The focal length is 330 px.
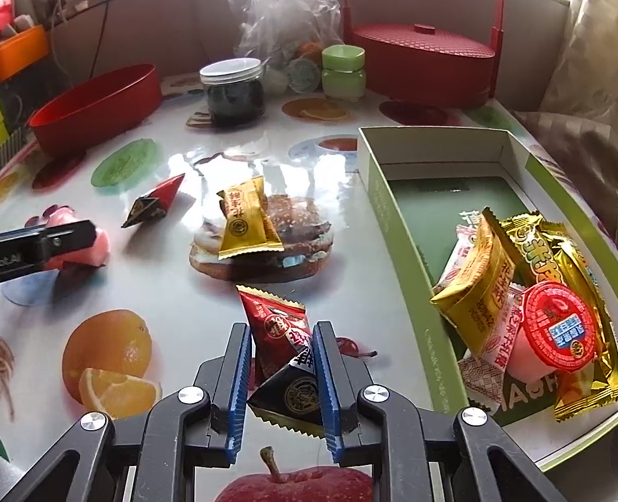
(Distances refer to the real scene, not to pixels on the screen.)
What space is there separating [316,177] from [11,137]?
57.1 centimetres

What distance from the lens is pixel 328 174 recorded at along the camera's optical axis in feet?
0.84

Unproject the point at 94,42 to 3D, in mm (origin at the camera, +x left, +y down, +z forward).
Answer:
(430, -435, 455)

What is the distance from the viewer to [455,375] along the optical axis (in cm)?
11.2

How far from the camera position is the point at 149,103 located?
376 mm

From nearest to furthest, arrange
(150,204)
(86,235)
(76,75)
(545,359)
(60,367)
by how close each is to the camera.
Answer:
1. (545,359)
2. (60,367)
3. (86,235)
4. (150,204)
5. (76,75)

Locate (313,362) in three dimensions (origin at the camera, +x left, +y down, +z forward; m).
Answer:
(-0.002, 0.037, 0.104)

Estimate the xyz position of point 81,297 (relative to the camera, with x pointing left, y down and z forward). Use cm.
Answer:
(15.4, 3.3, 18.0)

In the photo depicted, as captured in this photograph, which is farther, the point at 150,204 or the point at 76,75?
the point at 76,75

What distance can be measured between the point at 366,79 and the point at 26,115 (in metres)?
0.66

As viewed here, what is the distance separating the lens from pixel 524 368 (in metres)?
0.13

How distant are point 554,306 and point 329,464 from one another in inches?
4.83

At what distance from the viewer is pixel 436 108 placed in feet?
1.16

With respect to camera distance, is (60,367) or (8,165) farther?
(8,165)

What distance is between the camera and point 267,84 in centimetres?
36.8

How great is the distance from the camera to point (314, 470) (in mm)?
119

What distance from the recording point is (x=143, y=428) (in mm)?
64

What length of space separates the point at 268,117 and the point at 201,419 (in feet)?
1.09

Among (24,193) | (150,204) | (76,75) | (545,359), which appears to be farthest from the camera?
(76,75)

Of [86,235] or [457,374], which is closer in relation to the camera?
[457,374]

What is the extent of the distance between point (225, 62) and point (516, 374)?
15.78 inches

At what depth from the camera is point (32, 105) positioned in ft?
1.46

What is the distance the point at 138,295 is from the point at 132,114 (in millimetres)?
294
